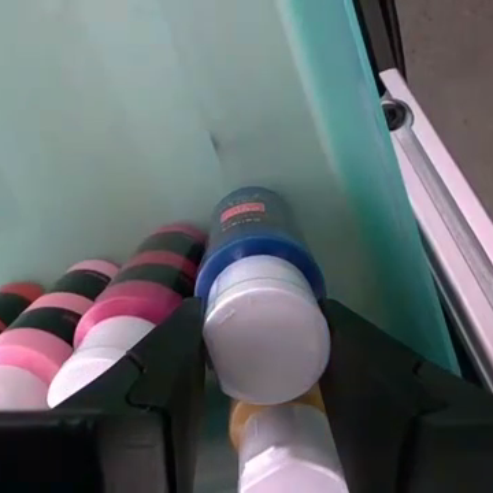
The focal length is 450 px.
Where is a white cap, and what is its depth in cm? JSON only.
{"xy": [264, 327], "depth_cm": 8.7}
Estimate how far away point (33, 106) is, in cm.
17.6
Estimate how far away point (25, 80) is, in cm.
17.3
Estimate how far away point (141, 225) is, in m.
0.188
